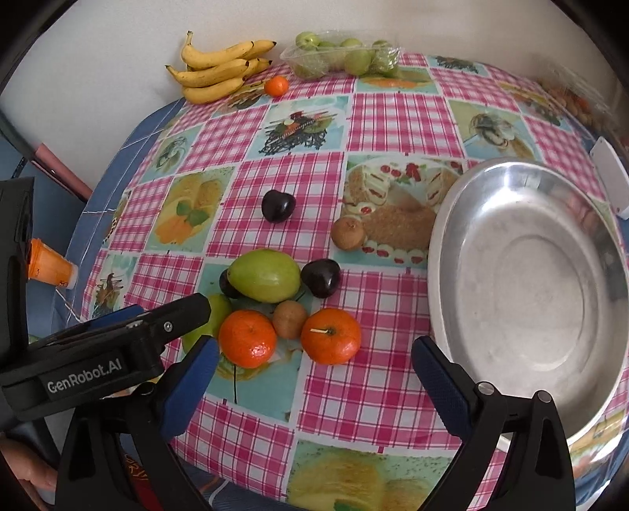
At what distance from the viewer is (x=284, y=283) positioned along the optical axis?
0.15m

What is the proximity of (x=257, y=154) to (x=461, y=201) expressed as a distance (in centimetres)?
22.3

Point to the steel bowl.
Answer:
(526, 306)

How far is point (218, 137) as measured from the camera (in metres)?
0.30

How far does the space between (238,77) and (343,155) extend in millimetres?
329

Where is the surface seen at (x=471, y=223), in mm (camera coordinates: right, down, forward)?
(123, -37, 157)

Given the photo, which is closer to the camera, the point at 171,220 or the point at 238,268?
the point at 238,268

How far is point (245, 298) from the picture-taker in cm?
19.2

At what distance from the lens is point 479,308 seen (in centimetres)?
14.2

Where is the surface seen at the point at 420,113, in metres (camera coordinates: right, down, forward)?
(0.126, -0.184, 0.220)

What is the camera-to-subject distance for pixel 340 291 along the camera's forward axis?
17.6 centimetres

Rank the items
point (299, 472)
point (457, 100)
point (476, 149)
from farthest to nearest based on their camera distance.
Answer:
1. point (457, 100)
2. point (476, 149)
3. point (299, 472)

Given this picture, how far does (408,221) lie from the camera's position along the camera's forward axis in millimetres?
180

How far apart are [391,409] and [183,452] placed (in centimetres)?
18.8

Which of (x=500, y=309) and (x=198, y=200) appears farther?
(x=198, y=200)

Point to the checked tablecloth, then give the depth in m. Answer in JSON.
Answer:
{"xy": [397, 118], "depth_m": 0.225}

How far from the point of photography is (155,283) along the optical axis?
229 millimetres

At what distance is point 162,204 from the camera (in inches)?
11.00

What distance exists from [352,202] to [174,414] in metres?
0.19
